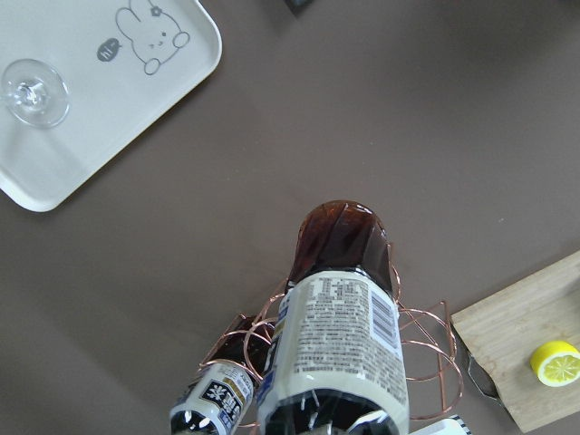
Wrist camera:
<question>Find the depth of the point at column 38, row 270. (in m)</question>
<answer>0.530 m</answer>
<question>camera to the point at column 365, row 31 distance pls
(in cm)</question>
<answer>41.1 cm</answer>
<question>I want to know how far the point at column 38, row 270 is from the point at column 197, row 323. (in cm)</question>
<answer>21.0 cm</answer>
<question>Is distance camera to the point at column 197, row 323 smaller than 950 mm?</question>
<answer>yes</answer>
